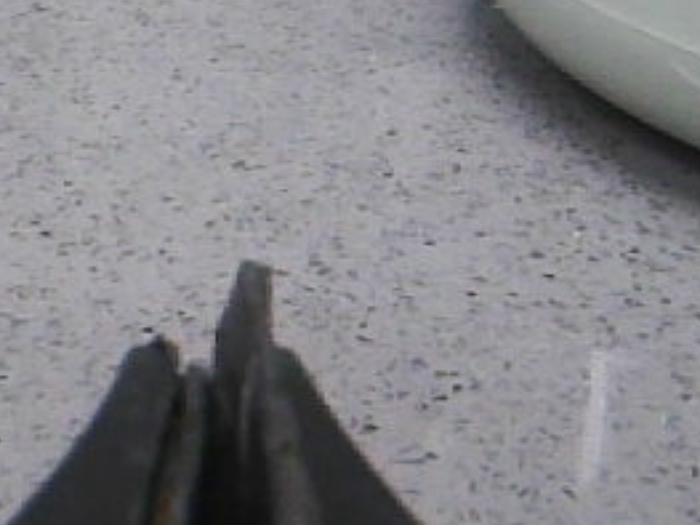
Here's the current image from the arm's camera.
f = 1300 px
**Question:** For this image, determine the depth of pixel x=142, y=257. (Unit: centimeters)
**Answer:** Depth: 25.5 cm.

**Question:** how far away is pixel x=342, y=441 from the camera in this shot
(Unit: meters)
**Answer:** Around 0.102 m.

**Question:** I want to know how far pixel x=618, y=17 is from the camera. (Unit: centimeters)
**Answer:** 28.3 cm or so.

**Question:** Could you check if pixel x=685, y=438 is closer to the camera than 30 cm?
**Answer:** Yes.

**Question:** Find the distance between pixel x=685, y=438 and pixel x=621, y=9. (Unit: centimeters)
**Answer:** 9.8 cm or so.

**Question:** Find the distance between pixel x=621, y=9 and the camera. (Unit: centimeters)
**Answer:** The depth is 28.1 cm.

